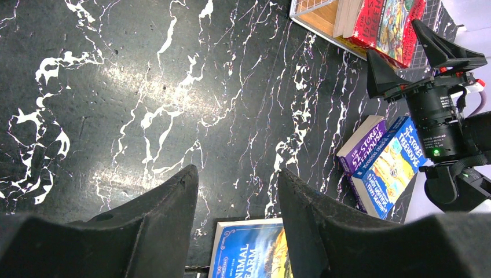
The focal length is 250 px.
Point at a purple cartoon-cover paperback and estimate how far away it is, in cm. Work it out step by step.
Location: (361, 145)
Edges: (352, 135), (371, 150)
Size in the image = √((371 − 352)² + (150 − 135)²) = 24 px
True size ≈ 5.2 cm
Distance = focal length × true size ÷ size in the image = 250 × 5.2 ÷ 24 = 54.2 cm
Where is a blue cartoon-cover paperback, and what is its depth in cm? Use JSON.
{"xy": [390, 168], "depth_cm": 52.5}
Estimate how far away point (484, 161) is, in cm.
33.5
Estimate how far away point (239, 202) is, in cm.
39.0
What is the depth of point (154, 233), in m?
0.07
